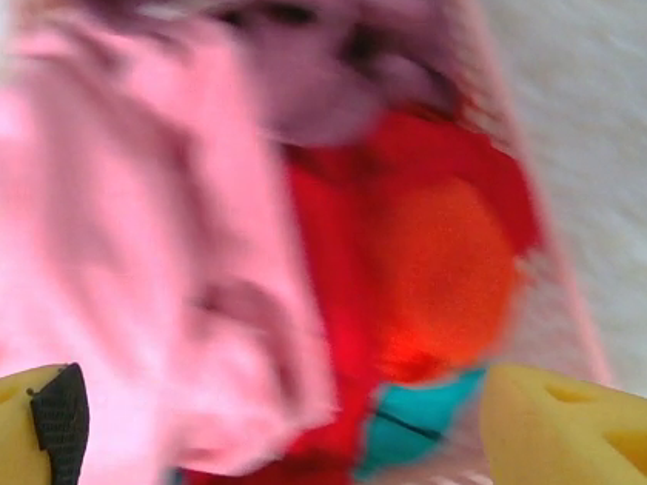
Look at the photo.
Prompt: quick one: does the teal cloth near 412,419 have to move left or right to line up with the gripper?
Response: left

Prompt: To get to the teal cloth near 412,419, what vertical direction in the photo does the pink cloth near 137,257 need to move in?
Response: down

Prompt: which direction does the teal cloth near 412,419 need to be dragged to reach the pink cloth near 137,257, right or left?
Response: left

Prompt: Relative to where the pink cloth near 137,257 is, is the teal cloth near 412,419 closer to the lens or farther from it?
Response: farther

